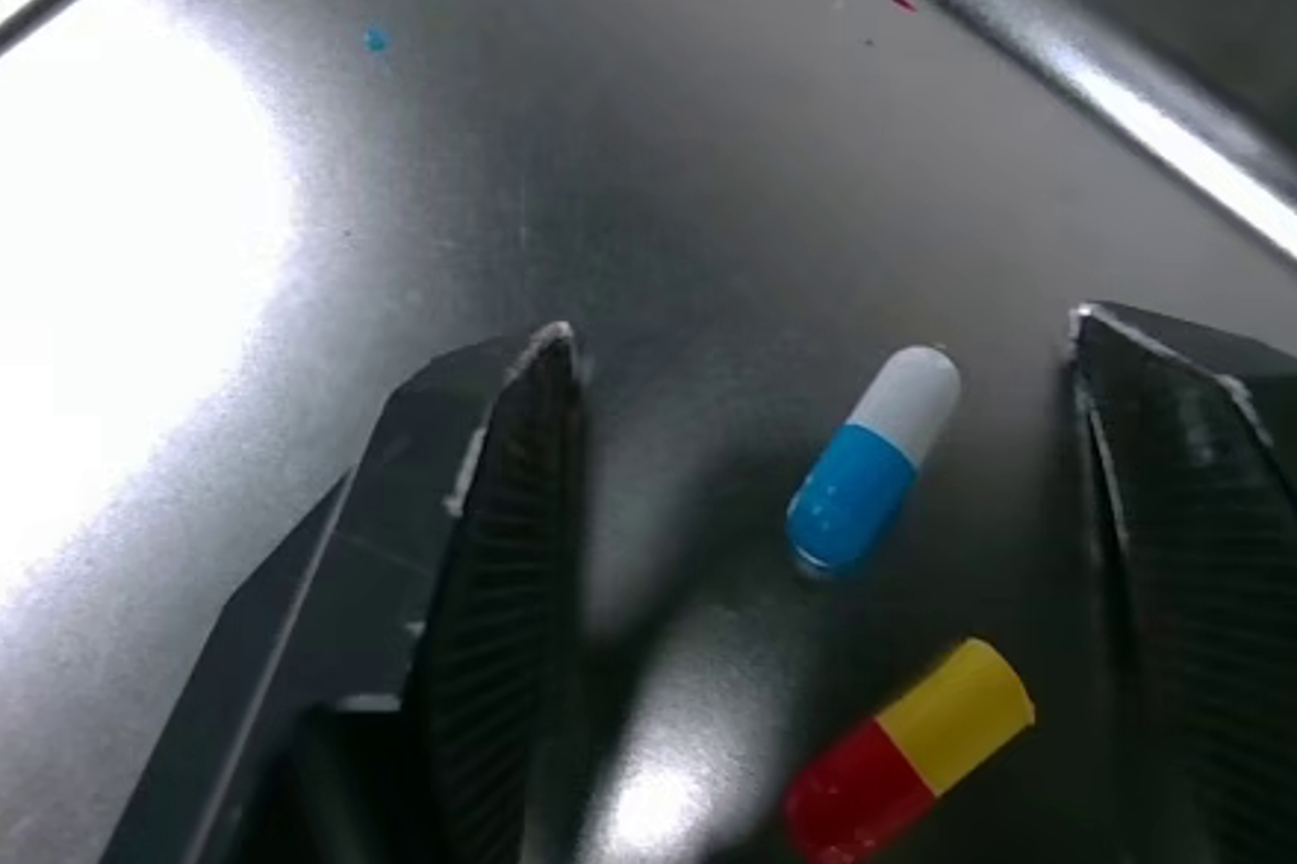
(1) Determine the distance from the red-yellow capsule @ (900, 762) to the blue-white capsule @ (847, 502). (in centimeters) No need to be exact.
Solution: 2 centimeters
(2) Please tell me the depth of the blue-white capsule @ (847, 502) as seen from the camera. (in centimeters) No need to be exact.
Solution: 10 centimeters
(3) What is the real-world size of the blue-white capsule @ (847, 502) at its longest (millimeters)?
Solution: 23 millimeters
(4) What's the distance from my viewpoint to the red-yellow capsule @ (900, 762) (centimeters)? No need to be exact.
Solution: 9 centimeters
